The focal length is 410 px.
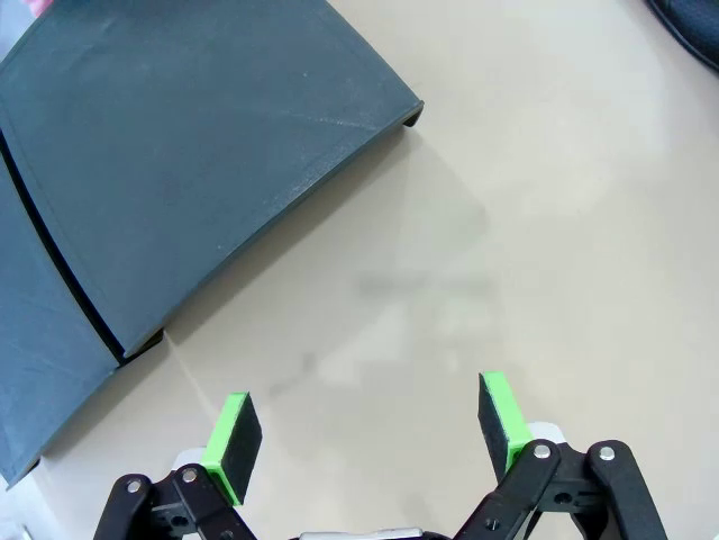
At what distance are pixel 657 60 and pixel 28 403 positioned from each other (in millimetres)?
543

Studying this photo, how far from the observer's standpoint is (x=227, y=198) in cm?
19.9

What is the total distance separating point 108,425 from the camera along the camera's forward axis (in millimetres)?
271

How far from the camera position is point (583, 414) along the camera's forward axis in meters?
0.219

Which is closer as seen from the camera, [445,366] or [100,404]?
[445,366]

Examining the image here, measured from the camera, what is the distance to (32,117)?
0.191m

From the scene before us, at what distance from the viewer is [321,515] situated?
239 millimetres

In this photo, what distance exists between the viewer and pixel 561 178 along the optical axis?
0.236 m

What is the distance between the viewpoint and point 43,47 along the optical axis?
0.186m

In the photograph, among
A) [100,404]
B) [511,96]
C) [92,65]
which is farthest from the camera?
[100,404]

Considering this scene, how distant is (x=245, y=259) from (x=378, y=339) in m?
0.102

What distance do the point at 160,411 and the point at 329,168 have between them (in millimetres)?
213

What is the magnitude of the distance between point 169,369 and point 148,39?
0.220 meters

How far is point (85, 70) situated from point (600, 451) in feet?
1.010

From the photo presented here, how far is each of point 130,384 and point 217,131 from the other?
202 millimetres

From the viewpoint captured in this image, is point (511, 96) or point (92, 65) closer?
point (92, 65)

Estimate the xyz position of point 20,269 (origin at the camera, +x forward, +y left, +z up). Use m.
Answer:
(0.202, 0.225, 0.005)

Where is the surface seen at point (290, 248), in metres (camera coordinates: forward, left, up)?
(0.260, 0.046, 0.019)

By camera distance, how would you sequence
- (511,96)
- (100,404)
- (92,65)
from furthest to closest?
(100,404)
(511,96)
(92,65)

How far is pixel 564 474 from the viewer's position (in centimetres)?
8.6

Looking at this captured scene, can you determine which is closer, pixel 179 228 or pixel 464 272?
pixel 179 228

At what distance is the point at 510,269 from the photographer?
23.6cm

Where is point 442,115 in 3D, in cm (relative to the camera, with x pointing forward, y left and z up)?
(25.2, -5.3, 10.7)
